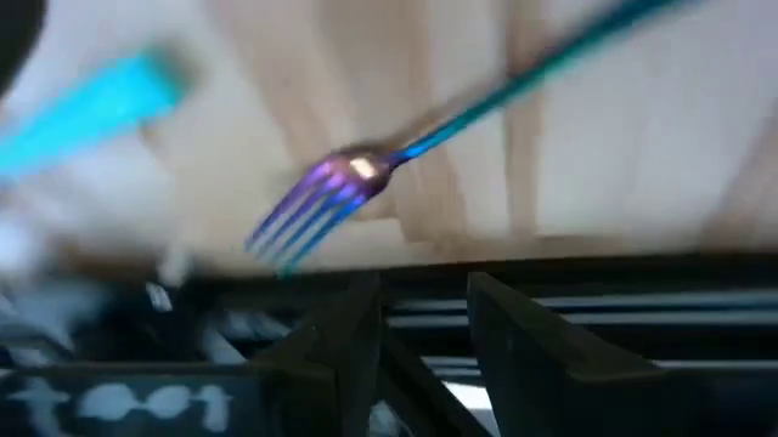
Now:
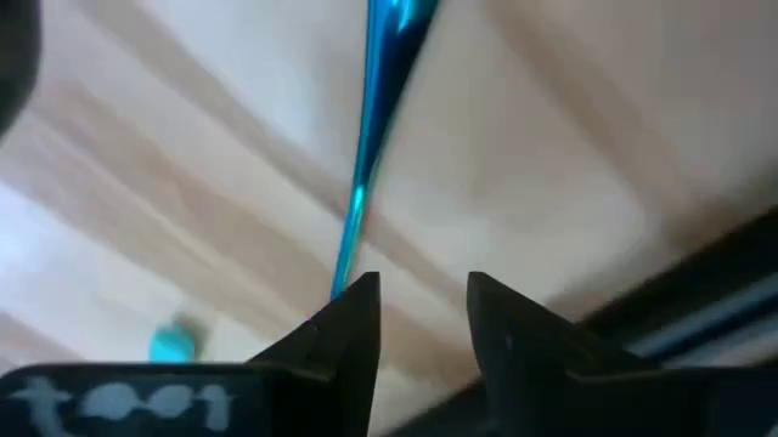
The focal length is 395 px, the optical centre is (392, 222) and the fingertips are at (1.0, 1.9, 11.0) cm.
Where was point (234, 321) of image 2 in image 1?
[241, 76]
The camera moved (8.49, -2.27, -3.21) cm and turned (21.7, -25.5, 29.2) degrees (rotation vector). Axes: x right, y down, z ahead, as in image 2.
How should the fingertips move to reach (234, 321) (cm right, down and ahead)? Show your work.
In image 1: (241, 76)
Lens distortion: small
With the camera's turn undone = (241, 76) rotated by (-21.7, 25.5, -29.2) degrees = (411, 272)
Disparity in x = 411 - 234 = 177 px
Pixels from centre = 411 - 392 = 19 px
Depth = (focal length · move right - pixels from centre · move ahead) / disparity = (395 · 8.49 - 19 · (-3.21)) / 177 = (3353.55 - (-60.99)) / 177 = 3414.54 / 177 = 19.3 cm
Right of the camera = (x - centre x) · depth / focal length = (234 - 392) · 19.3 / 395 = -7.7 cm
Down from the camera = (y - centre y) · depth / focal length = (321 - 222) · 19.3 / 395 = 4.8 cm
Offset = (right, down, depth) - fingertips = (-7.7, 4.8, 19.3) - (1.0, 1.9, 11.0) = (-8.7, 2.9, 8.3) cm
Between the fingers? no
